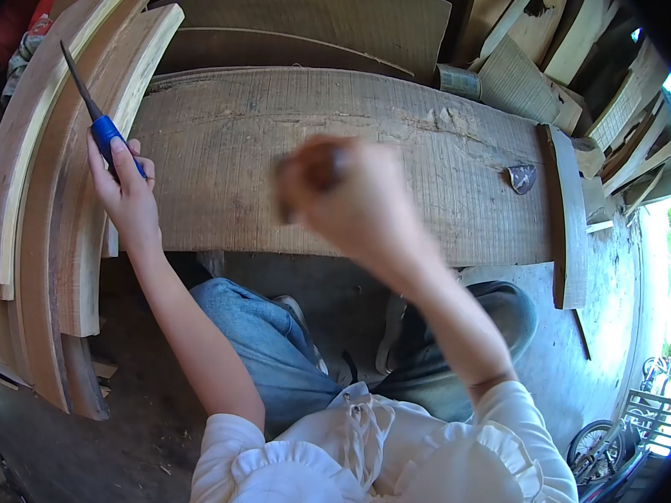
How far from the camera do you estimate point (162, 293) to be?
198 mm

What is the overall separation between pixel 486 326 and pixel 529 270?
2.765 feet

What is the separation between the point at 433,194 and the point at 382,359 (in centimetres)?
45.4

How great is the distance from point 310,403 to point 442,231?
13.22 inches

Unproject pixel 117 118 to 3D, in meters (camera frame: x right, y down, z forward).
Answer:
(-0.257, -0.168, 0.203)

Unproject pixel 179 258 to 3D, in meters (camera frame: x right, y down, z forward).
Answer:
(-0.284, 0.011, 0.418)

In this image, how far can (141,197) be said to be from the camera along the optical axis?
0.176m

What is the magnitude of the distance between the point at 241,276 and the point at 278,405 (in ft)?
1.227

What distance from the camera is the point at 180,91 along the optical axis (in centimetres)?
31.8

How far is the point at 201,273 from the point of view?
0.460m

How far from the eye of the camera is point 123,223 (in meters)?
0.170

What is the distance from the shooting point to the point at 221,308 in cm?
28.0

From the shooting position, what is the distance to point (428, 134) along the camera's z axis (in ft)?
1.257

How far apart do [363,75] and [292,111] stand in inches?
5.72

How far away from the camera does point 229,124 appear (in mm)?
330

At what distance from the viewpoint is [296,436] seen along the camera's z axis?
255mm

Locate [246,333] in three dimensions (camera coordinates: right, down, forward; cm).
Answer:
(-10.7, 9.9, 29.4)
